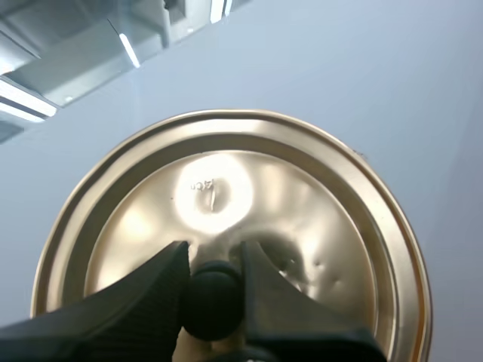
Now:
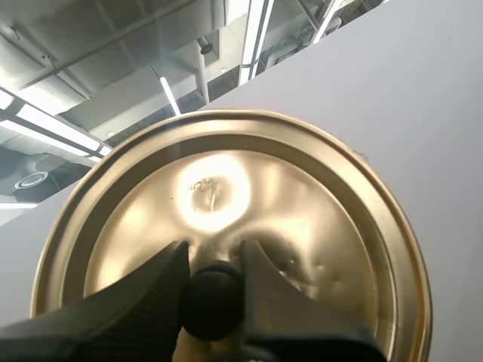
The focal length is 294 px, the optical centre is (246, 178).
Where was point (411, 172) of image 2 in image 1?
[383, 129]
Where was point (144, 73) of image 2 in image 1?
[101, 29]
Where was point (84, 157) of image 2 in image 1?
[39, 124]
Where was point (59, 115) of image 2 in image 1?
[6, 76]
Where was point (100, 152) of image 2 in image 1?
[58, 118]
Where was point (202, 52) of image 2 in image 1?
[166, 7]
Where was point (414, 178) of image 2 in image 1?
[386, 135]
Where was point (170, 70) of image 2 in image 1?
[130, 26]
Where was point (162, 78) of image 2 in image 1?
[122, 36]
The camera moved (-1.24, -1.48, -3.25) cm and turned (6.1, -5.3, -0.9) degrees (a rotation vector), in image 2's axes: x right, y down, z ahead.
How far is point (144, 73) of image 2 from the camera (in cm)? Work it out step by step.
In image 1: (101, 29)
Lens distortion: small
Corrected for the turn = (101, 29) rotated by (-6.1, 5.3, 0.9) degrees = (141, 69)
Disparity in y = 69 - 73 = -4 px, too small to triangulate
Depth by eye ~ 191.9 cm
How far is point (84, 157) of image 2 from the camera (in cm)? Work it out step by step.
In image 1: (39, 124)
Lens distortion: small
Corrected for the turn = (39, 124) rotated by (-6.1, 5.3, 0.9) degrees = (80, 155)
Disparity in x = 80 - 84 = -4 px, too small to triangulate
Depth by eye ~ 226.4 cm
